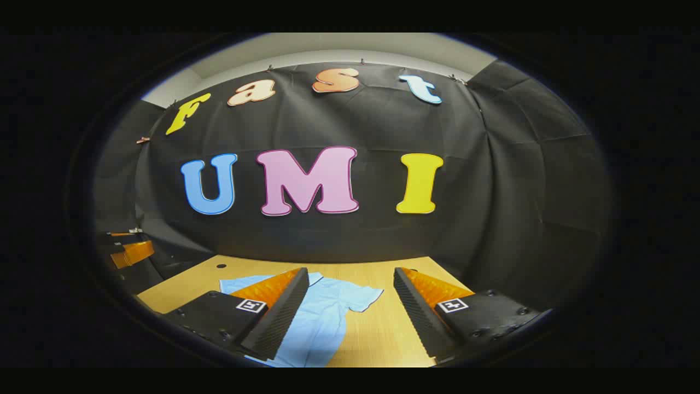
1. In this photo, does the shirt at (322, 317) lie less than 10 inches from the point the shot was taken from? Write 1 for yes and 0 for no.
0
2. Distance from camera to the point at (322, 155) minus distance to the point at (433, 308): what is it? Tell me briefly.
Roughly 18.9 inches farther from the camera.
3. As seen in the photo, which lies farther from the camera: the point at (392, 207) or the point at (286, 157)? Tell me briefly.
The point at (392, 207) lies farther out.
